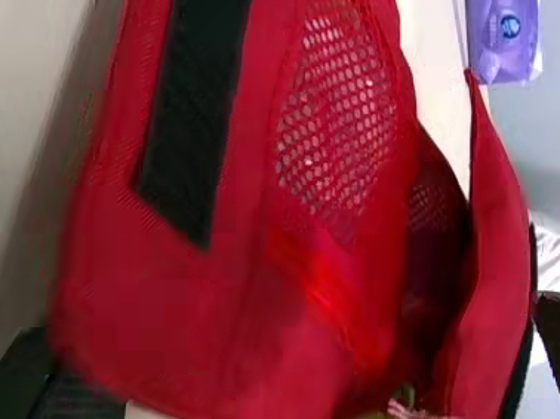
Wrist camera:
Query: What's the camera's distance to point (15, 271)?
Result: 0.079 m
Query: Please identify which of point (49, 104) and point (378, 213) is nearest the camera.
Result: point (49, 104)
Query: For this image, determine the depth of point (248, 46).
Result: 0.112 m
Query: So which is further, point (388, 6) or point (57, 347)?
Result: point (388, 6)
